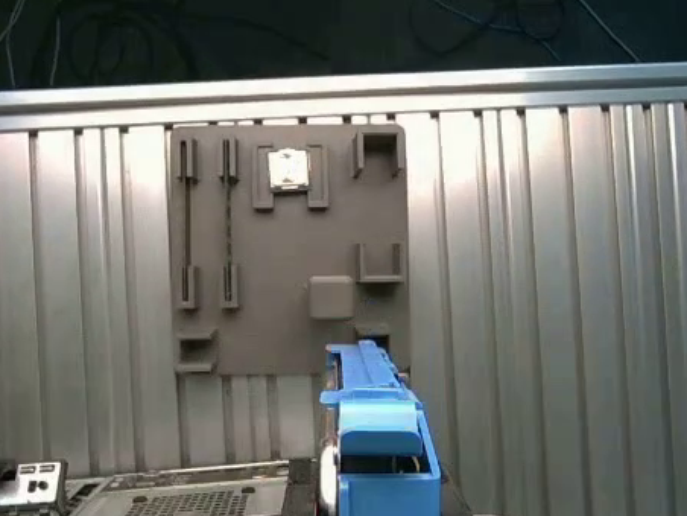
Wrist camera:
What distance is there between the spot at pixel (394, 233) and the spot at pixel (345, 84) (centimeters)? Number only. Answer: 14.2
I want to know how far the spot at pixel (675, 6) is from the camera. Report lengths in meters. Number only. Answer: 1.442
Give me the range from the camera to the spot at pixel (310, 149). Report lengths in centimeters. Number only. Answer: 52.4
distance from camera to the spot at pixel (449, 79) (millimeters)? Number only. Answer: 551
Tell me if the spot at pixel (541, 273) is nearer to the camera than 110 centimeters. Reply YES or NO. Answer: YES
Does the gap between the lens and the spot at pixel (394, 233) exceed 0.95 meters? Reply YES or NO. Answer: NO
